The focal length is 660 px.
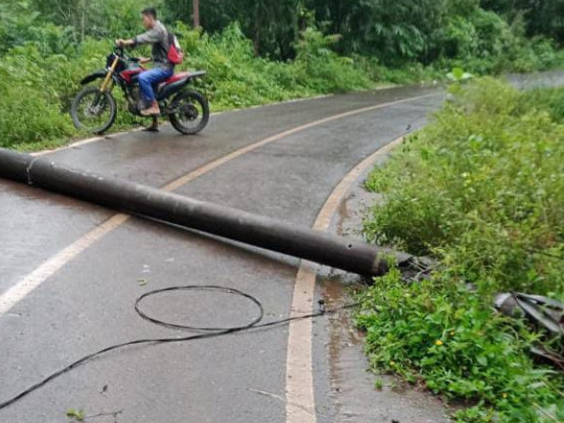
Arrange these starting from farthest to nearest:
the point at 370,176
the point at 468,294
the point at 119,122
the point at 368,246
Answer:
the point at 119,122, the point at 370,176, the point at 368,246, the point at 468,294

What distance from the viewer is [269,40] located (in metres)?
24.5

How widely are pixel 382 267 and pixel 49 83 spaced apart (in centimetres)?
901

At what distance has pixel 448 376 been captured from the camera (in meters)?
4.40

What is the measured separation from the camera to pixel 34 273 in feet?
18.6

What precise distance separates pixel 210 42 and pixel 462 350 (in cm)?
1706

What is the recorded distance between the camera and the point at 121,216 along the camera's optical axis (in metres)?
7.32

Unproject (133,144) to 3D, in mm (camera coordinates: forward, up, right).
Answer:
(10929, 1116, -2488)

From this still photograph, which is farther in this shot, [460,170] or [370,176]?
[370,176]

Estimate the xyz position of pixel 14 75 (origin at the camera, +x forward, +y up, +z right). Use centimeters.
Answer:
(1123, 236, -463)

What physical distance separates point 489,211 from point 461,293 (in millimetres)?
1392

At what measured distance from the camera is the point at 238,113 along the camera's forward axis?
15.6 m

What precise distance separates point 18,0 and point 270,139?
1060 cm

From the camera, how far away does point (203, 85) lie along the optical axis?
1733 cm

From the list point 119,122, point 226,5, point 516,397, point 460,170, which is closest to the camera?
point 516,397

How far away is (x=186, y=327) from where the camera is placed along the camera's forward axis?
16.3 feet

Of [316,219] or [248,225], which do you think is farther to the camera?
[316,219]

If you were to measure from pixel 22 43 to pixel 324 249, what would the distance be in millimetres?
12868

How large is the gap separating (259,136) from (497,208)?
23.0 ft

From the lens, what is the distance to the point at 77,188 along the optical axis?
7607 mm

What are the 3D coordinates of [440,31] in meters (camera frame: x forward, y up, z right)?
(30.05, 8.27, 7.28)

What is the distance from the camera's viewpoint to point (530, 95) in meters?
15.3

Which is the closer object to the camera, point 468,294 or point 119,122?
point 468,294
